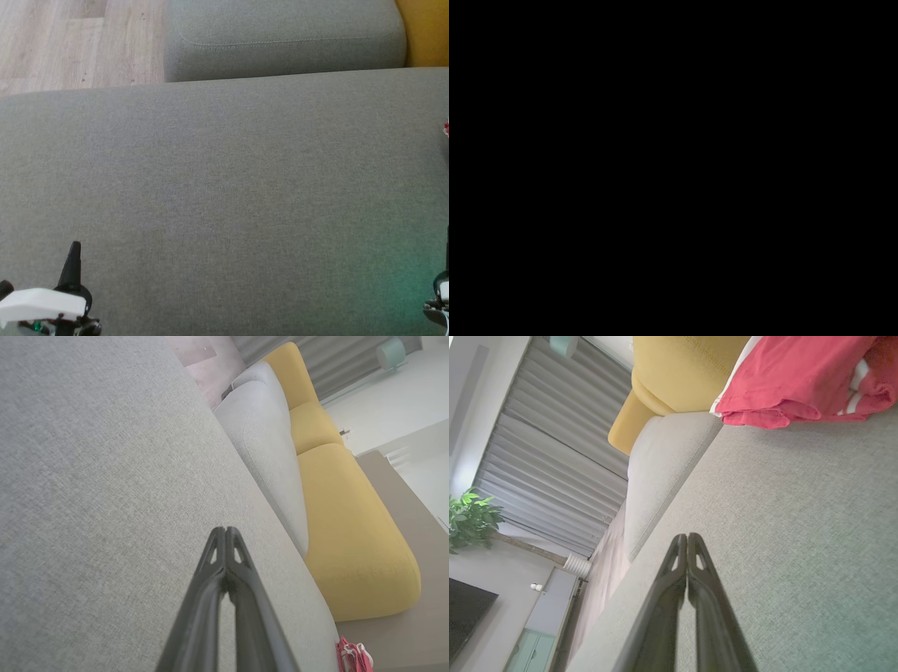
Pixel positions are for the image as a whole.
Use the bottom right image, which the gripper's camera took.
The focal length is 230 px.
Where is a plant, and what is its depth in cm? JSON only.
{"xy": [469, 522], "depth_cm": 299.3}
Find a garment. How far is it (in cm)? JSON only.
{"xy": [806, 378], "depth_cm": 15.4}
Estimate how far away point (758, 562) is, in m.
0.19
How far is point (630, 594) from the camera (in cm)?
39.1
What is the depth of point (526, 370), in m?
3.06
